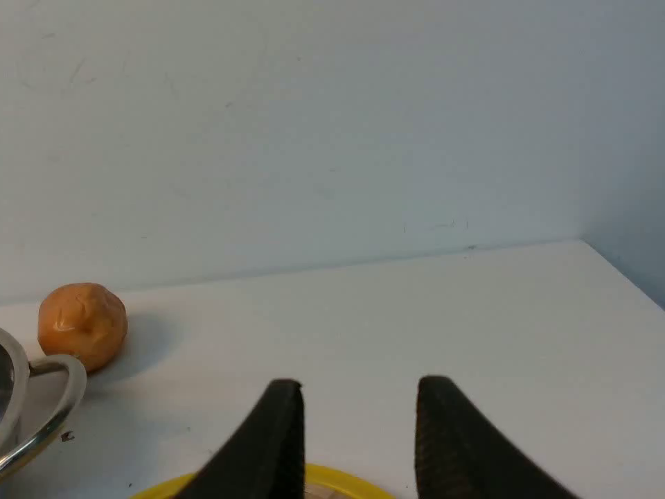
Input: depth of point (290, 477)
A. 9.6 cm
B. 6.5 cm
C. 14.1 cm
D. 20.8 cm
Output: A.
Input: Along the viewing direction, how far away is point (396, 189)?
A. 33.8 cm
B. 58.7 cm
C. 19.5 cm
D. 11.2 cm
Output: B.
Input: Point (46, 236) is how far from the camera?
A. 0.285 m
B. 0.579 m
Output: B.
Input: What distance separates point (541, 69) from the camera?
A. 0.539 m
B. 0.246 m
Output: A.
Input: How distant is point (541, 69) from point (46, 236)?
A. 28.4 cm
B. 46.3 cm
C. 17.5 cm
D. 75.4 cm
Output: B.
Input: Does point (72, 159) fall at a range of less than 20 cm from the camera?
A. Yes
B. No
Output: B.
